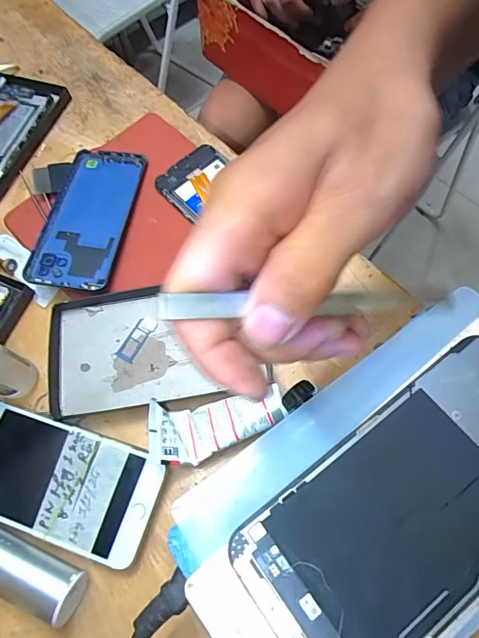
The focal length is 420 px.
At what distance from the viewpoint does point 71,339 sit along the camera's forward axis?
1.186 feet

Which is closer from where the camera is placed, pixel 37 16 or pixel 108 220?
pixel 108 220

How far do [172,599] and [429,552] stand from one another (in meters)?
0.145

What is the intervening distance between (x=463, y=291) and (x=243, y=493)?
0.494ft

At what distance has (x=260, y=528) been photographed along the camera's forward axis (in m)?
0.182

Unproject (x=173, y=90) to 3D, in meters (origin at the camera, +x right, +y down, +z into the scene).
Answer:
(-0.212, -0.738, 1.370)

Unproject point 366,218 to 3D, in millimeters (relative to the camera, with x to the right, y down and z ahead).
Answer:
(40, -32, 135)

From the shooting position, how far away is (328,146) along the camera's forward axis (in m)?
0.136

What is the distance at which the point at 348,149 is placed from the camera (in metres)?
0.135

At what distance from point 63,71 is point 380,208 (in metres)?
0.513

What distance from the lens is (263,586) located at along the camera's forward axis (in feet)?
0.569

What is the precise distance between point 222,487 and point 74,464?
167mm

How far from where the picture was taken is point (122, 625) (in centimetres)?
28.5

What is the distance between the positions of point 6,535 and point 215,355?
249 millimetres

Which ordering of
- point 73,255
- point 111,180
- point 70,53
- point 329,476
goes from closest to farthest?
point 329,476, point 73,255, point 111,180, point 70,53

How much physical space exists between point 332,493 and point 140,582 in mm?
188

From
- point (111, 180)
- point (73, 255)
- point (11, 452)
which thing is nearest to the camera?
point (11, 452)

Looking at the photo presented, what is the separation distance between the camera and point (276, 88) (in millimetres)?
595

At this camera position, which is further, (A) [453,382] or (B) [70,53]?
(B) [70,53]

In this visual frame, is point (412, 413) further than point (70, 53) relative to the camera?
No

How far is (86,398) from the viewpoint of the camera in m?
0.339

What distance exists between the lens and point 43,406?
0.351 metres

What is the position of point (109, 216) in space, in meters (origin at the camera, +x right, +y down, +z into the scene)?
(-0.125, -0.099, 0.407)
